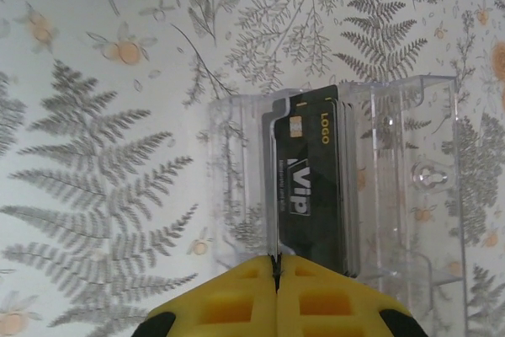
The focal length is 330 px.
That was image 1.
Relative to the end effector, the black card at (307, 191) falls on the right.
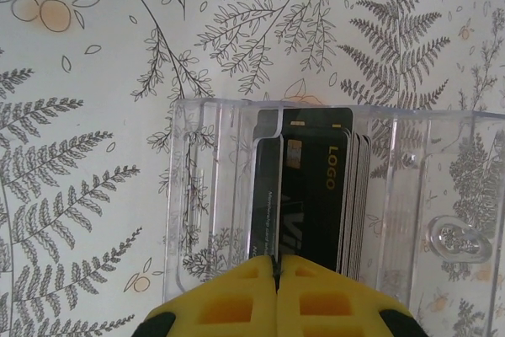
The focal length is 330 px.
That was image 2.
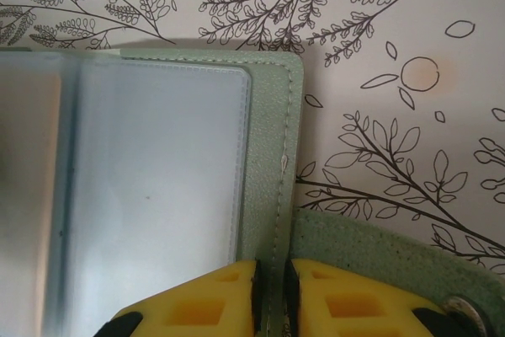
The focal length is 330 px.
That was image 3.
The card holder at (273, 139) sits four centimetres from the gripper's fingertips.
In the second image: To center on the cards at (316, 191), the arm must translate right.
